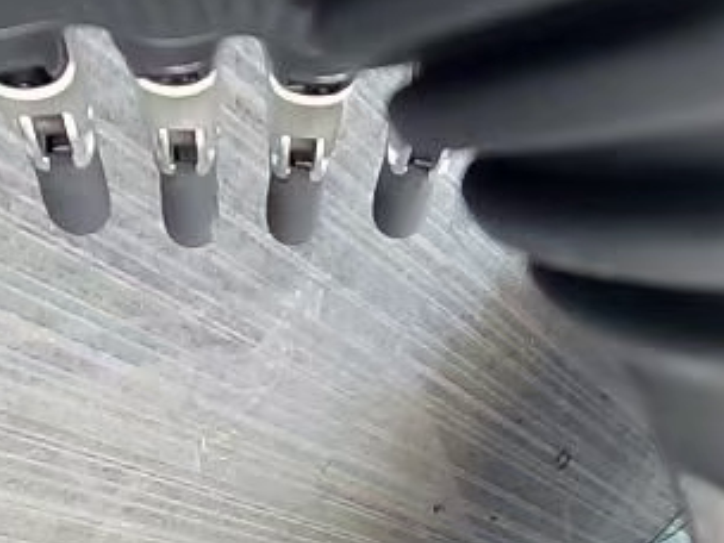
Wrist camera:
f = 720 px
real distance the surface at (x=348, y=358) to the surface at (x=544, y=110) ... 75.1 cm
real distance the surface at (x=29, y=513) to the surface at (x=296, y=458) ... 28.1 cm
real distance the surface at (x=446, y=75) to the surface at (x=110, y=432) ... 67.7 cm
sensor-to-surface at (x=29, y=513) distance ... 66.6 cm
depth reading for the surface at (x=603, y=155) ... 6.8 cm
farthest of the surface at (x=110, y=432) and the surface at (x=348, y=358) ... the surface at (x=348, y=358)
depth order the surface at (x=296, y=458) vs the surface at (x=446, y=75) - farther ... the surface at (x=296, y=458)
